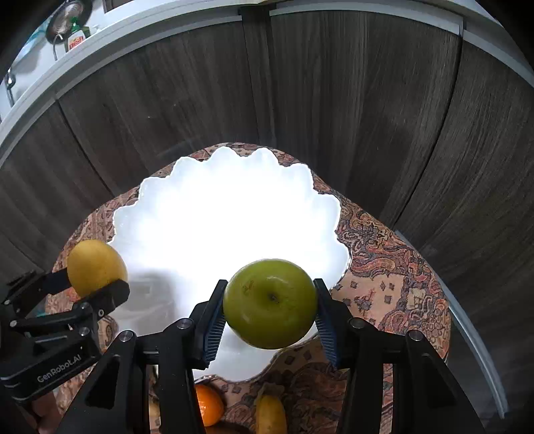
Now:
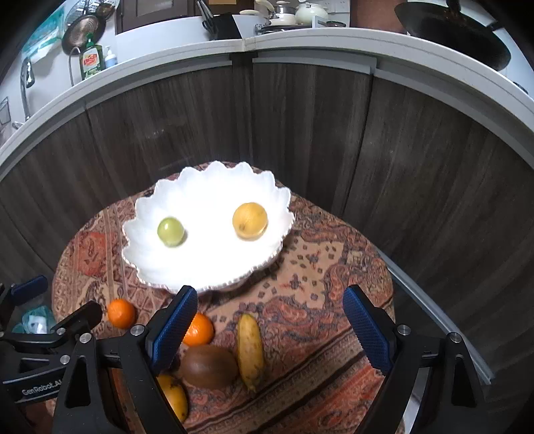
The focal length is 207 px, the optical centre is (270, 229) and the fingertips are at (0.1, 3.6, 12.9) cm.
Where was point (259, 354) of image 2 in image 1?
[282, 432]
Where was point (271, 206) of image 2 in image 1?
[306, 220]
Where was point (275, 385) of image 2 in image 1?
out of view
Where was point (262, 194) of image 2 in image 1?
[293, 198]
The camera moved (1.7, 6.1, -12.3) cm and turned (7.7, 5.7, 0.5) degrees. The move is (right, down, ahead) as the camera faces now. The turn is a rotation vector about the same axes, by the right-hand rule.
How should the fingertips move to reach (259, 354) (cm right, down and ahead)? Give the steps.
Match in image 1: (282, 432)
Lens distortion: too large to triangulate
Depth by eye ~ 20.4 cm
Right of the camera ~ -1.3 cm
Down from the camera ~ 14.2 cm
Offset = (right, down, depth) - fingertips = (-1.3, 14.2, 20.4) - (0.1, 3.6, 12.9) = (-1.4, 10.6, 7.5) cm
Would the fingertips close on that exact spot? no
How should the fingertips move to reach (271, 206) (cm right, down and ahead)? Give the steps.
Match in image 1: (306, 220)
Lens distortion: small
Without the rotation = (306, 220) rotated by (-7.7, -5.7, -0.5) degrees = (285, 248)
Parallax in y = 248 - 206 = 42 px
Pixels from centre = 248 - 229 = 19 px
Depth = (focal length * move down - pixels from centre * move ahead) / parallax = (207 * 6.1 - 19 * (-12.3)) / 42 = (1262.7 - (-233.7)) / 42 = 1496.4 / 42 = 35.6 cm
Right of the camera = (x - centre x) * depth / focal length = (271 - 270) * 35.6 / 207 = 0.2 cm
Down from the camera = (y - centre y) * depth / focal length = (206 - 229) * 35.6 / 207 = -4.0 cm
Offset = (right, down, depth) - fingertips = (0.2, -4.0, 35.6) - (0.1, 3.6, 12.9) = (0.1, -7.6, 22.7) cm
Would the fingertips close on that exact spot? no
